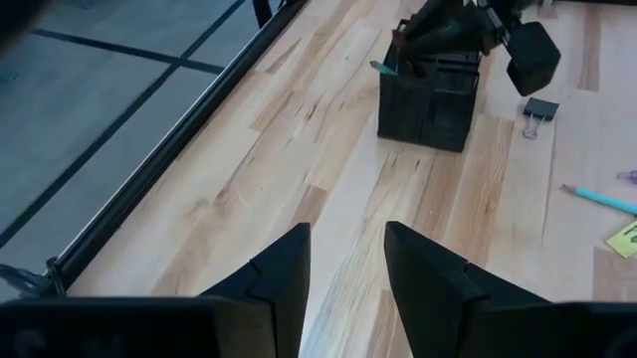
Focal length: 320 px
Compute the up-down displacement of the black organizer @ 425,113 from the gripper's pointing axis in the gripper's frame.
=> 0.004 m up
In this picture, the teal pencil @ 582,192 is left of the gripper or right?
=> Right
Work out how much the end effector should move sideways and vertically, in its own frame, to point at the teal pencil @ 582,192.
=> 0.265 m right and 0.069 m down
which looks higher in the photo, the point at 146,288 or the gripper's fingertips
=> The gripper's fingertips
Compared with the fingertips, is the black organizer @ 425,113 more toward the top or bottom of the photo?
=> Top
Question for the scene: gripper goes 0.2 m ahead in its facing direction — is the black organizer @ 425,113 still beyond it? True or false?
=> True
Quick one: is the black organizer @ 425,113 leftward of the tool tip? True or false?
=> False
